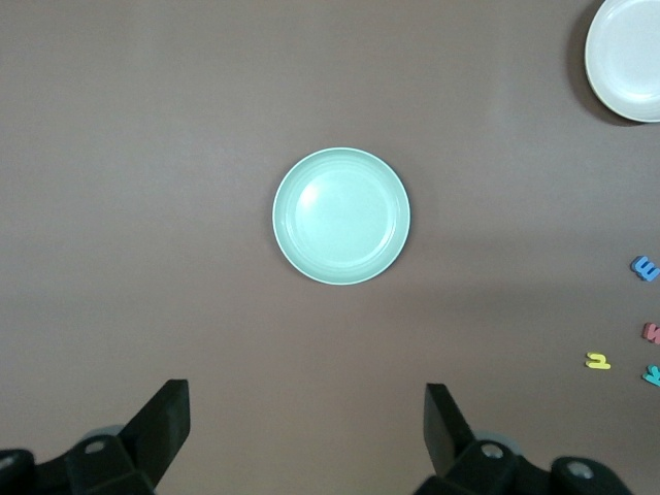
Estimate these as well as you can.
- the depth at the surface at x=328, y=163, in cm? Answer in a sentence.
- From where the picture was taken, the surface at x=328, y=163 is about 58.9 cm away.
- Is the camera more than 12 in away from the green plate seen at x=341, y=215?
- Yes.
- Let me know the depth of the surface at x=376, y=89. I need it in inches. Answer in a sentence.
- In camera coordinates, the surface at x=376, y=89 has a depth of 23.0 in.
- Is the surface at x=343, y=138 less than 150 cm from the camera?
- Yes.
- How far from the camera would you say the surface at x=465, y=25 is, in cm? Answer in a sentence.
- The distance from the camera to the surface at x=465, y=25 is 57.2 cm.
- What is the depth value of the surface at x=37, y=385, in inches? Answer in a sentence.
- The range from the camera to the surface at x=37, y=385 is 25.6 in.
